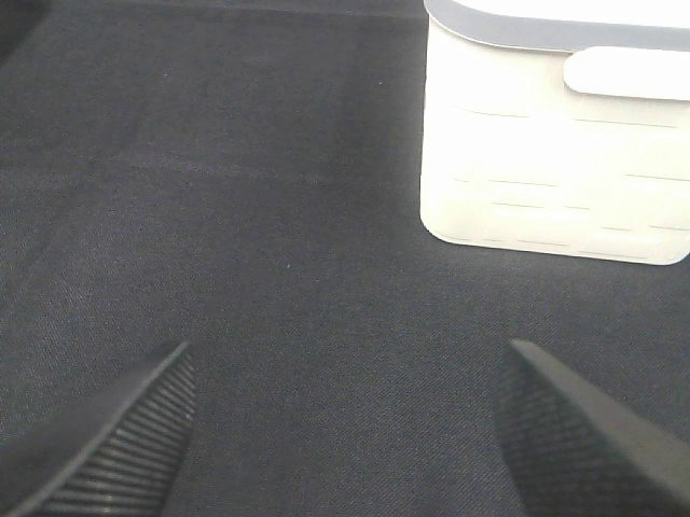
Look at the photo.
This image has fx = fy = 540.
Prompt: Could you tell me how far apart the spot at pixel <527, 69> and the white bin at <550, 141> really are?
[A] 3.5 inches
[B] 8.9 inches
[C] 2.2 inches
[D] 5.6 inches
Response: C

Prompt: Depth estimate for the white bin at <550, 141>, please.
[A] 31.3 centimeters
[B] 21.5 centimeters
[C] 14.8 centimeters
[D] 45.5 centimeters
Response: A

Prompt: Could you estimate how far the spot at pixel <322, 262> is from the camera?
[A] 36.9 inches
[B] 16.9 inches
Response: B

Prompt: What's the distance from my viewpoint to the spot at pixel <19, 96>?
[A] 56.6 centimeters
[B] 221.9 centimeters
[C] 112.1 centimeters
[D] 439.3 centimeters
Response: A

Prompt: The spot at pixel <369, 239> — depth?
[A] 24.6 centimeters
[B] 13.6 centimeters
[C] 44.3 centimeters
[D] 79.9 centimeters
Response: C

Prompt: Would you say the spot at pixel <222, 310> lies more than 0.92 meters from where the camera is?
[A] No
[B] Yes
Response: A

